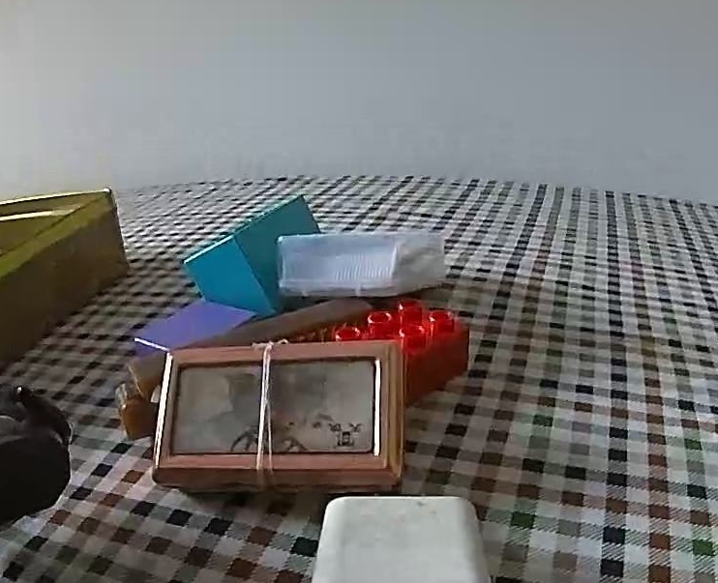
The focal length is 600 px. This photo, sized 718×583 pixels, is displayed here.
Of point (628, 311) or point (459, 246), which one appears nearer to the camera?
point (628, 311)

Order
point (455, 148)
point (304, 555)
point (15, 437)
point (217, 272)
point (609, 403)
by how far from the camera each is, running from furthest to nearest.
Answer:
point (455, 148) > point (217, 272) > point (609, 403) > point (304, 555) > point (15, 437)

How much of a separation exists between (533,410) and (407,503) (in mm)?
85

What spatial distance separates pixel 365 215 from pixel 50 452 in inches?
12.25

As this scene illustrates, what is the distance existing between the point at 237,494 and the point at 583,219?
318 millimetres

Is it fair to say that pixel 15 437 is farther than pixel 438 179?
No

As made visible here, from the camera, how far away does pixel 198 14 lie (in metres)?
0.507

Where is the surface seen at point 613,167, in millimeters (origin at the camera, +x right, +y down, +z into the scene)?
(207, -114, 464)

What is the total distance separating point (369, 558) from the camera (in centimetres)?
10.8

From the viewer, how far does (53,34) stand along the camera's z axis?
0.548 m

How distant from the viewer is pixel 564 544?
0.139 metres

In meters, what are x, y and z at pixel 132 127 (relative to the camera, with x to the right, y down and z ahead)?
(-0.231, -0.181, 0.572)

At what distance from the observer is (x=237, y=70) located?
1.707ft

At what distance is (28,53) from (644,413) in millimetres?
686

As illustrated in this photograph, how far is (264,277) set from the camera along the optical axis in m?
0.242

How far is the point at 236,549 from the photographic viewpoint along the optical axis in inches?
5.75

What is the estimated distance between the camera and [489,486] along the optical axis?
0.162m

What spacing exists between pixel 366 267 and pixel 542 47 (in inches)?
12.70

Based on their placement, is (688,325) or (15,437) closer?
(15,437)

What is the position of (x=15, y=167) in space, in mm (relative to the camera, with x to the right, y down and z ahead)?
(-411, -177, 632)

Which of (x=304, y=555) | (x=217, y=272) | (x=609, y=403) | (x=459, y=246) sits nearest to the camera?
(x=304, y=555)

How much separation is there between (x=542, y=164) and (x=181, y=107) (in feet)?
1.105

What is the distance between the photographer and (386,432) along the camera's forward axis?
15.6 centimetres
